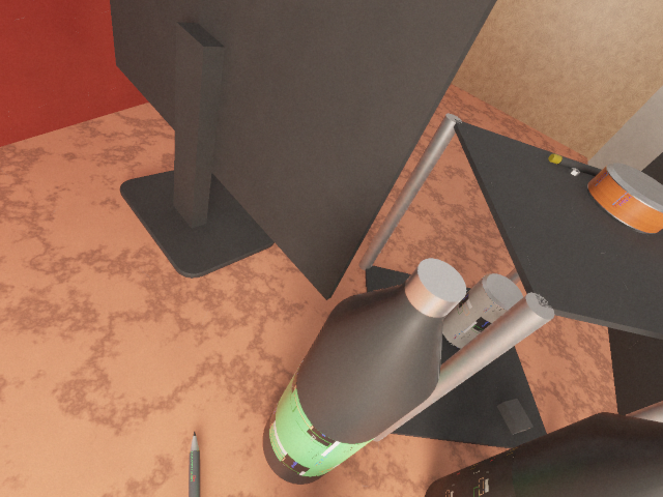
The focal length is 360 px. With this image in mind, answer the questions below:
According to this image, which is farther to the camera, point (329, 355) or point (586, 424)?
point (586, 424)

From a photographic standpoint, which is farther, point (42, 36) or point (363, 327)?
point (42, 36)

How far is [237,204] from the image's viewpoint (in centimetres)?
62.5

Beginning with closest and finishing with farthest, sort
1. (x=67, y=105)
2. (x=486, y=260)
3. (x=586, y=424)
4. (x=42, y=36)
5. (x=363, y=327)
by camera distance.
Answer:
(x=363, y=327)
(x=586, y=424)
(x=42, y=36)
(x=67, y=105)
(x=486, y=260)

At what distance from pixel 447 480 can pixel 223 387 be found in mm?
271

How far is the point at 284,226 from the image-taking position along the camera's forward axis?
1.407ft

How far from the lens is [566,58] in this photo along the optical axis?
4.292ft

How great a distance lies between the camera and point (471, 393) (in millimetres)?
525

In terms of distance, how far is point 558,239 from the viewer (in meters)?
0.32

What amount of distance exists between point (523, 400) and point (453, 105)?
112.2cm

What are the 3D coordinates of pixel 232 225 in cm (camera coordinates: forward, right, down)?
(58.9, -16.1, -3.8)

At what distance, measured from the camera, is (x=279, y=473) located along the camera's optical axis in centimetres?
38.0

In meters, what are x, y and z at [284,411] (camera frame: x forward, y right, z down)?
(0.325, -0.042, 0.146)

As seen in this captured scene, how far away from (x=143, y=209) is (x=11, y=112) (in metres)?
0.24

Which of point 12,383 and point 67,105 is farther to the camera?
point 67,105

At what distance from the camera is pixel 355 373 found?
22.4cm

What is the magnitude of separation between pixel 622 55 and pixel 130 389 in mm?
1684

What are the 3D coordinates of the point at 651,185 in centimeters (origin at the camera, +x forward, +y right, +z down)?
(39.3, 34.7, -6.8)

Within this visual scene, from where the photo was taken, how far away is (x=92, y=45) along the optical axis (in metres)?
0.59

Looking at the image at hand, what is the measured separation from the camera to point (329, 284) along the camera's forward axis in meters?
0.41

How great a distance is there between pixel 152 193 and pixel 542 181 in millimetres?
549

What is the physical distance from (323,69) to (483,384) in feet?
1.59

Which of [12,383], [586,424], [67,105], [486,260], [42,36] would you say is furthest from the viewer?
[486,260]
